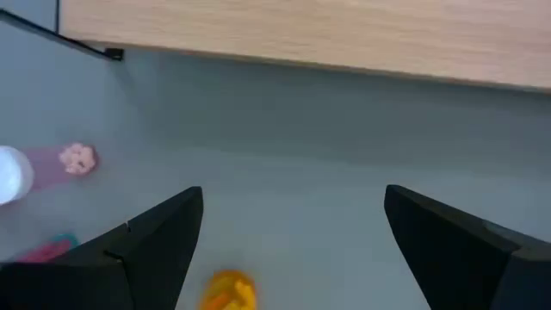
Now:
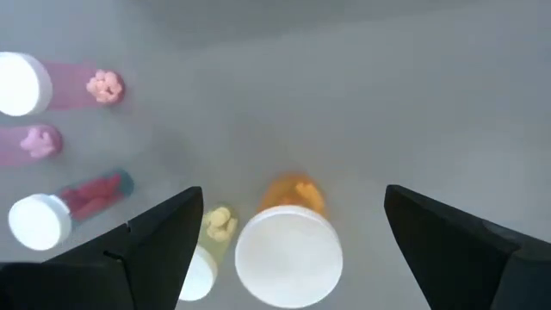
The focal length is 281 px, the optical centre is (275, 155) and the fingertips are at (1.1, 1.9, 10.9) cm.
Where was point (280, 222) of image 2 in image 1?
out of view
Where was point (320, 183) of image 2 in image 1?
[257, 284]
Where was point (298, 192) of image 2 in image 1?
[238, 292]
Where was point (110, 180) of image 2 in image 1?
[61, 244]
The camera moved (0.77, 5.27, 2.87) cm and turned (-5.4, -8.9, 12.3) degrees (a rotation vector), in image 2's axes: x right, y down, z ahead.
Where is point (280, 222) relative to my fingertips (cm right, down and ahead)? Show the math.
Same point in image 1: out of view, so can't triangulate
Depth by eye ≈ 10.9 cm
Right of the camera = (x - centre x) * depth / focal length = (280 - 275) * 10.9 / 281 = 0.2 cm
Down from the camera = (y - centre y) * depth / focal length = (222 - 155) * 10.9 / 281 = 2.6 cm
Offset = (right, down, depth) - fingertips = (0.2, 2.6, 10.9) - (1.1, 1.9, 10.9) = (-0.9, 0.7, 0.0) cm
Would the fingertips close on that exact spot? yes
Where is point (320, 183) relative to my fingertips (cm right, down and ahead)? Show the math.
Same point in image 1: (257, 284)
Lens distortion: small
Without the rotation = (257, 284) rotated by (5.4, 8.9, -12.3) degrees = (325, 251)
Shift in y = 251 - 183 = 68 px
Pixels from centre = 251 - 155 = 96 px
Depth = (focal length * move down - pixels from centre * move ahead) / shift = (281 * 5.27 - 96 * 2.87) / 68 = (1480.87 - 275.52) / 68 = 1205.35 / 68 = 17.7 cm
Right of the camera = (x - centre x) * depth / focal length = (320 - 275) * 17.7 / 281 = 2.8 cm
Down from the camera = (y - centre y) * depth / focal length = (183 - 155) * 17.7 / 281 = 1.8 cm
Offset = (right, down, depth) - fingertips = (2.8, 1.8, 17.7) - (1.1, 1.9, 10.9) = (1.7, -0.1, 6.8) cm
Would the fingertips close on that exact spot? no
